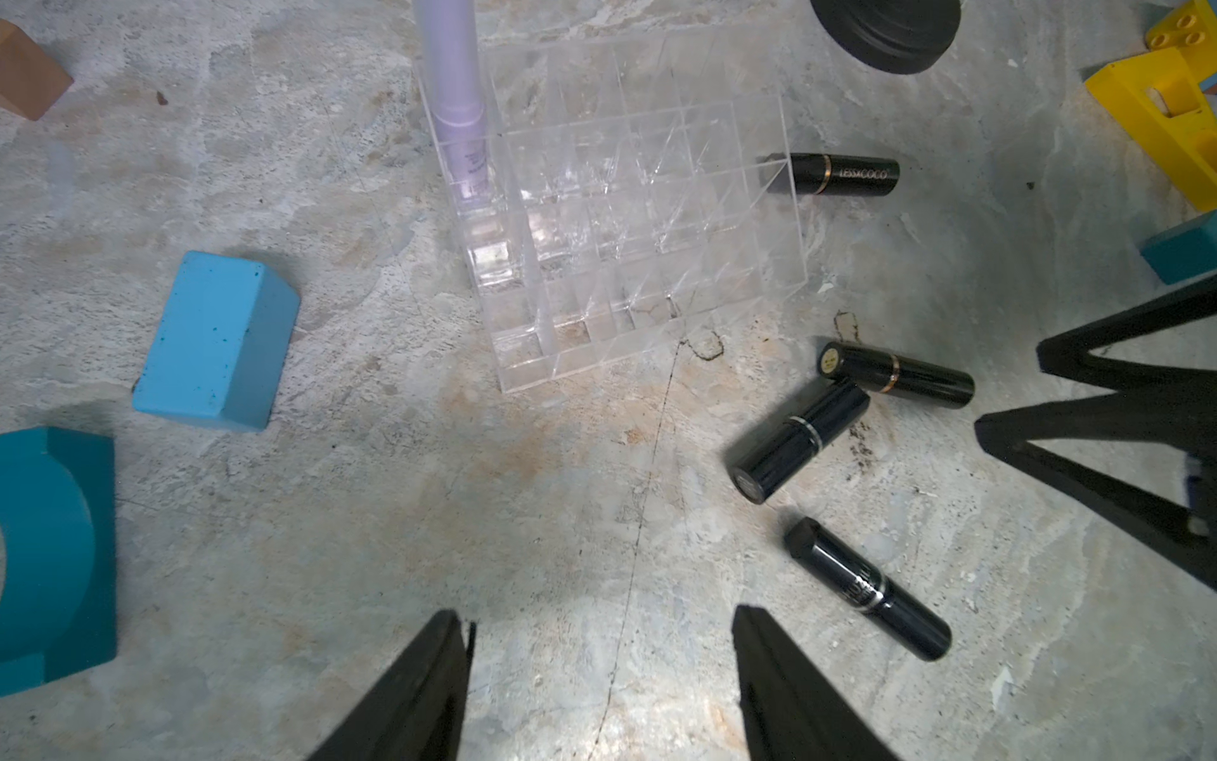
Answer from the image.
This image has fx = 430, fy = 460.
Q: Need to know how long the blue block is before moving on. (in centimeters) Digits only.
A: 5.8
Q: Which one's nearer, the lavender tube or the organizer?
A: lavender tube
Q: Tell me how far it is between the lavender tube near x=456, y=100 and the stone table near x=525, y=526. (in centimeters) Digits only.
A: 15.0
